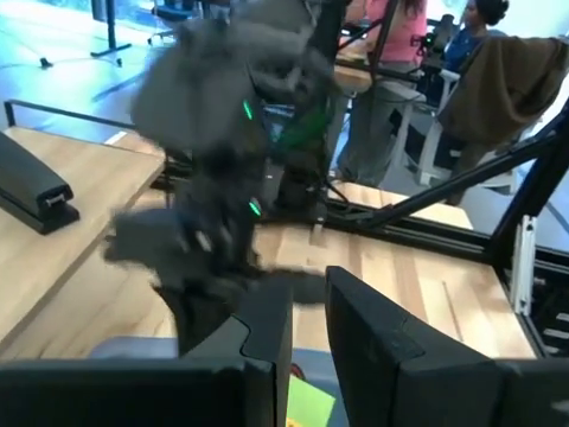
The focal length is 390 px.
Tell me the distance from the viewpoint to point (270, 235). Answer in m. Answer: 0.631 meters.
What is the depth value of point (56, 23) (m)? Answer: 4.303 meters.
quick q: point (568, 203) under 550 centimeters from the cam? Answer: Yes.
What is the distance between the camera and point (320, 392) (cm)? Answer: 37.6 centimeters.
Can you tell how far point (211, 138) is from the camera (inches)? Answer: 8.1 inches.
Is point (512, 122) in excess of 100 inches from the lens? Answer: No.
